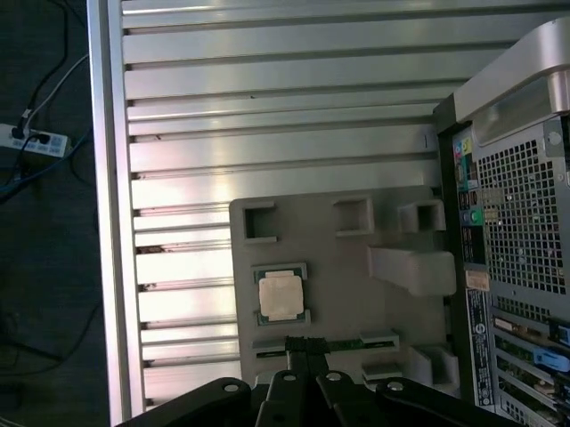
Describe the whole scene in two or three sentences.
A ribbed metal table holds a grey fixture with raised holders, one of which contains a square processor chip. On the right is an open computer case with a metal mesh panel, and the black gripper reaches in from the bottom edge. To the left of the table, cables and a white power strip lie on a dark floor.
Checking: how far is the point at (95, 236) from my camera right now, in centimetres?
About 116.6 cm
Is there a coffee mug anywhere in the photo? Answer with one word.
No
